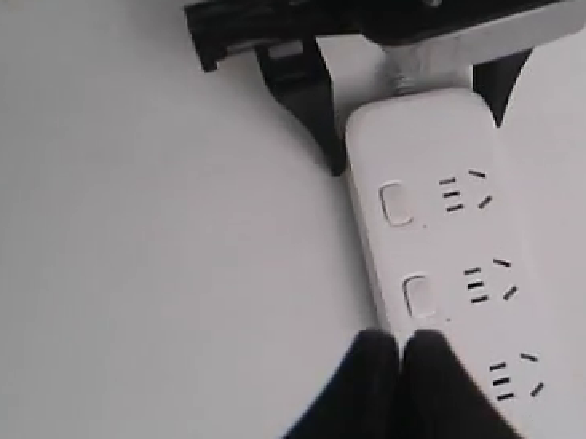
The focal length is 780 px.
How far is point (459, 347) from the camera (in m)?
0.33
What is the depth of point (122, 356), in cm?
34.3
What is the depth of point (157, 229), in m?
0.36
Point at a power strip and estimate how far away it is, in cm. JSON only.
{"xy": [449, 265], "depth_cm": 33.7}
